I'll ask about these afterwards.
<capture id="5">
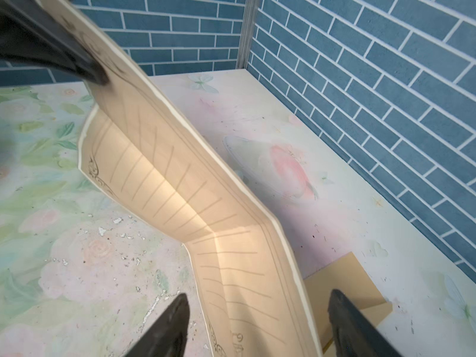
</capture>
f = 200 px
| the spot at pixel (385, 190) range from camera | 0.523m |
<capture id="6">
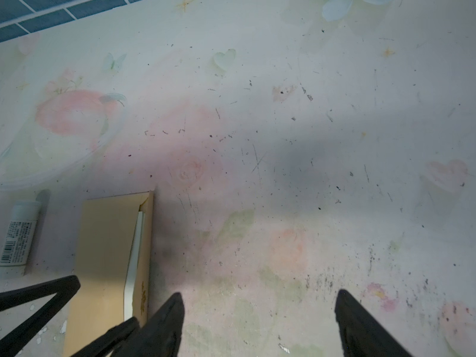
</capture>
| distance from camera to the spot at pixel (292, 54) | 0.268m |
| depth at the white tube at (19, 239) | 0.295m |
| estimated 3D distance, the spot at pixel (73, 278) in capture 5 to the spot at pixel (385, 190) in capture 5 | 0.683m |
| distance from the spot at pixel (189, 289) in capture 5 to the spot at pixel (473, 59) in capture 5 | 0.614m |
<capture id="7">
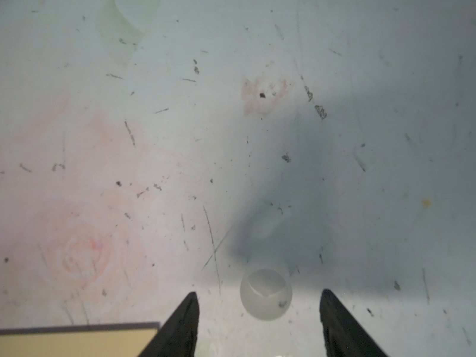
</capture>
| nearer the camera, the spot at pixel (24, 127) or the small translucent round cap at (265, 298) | The small translucent round cap at (265, 298) |
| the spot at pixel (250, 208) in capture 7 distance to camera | 0.120m |
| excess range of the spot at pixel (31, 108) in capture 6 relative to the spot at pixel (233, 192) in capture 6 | 0.149m |
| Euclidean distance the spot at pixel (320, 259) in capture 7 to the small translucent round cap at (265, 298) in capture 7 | 0.038m |
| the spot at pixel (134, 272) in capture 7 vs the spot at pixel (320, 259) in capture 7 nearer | The spot at pixel (320, 259) in capture 7 |
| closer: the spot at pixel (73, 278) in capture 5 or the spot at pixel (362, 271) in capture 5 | The spot at pixel (73, 278) in capture 5 |
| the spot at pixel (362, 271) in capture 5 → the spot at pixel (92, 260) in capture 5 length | 0.461m |
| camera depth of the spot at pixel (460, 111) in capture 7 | 0.101m |
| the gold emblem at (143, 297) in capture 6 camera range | 0.239m |
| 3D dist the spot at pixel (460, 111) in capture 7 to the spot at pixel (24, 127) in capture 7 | 0.273m |
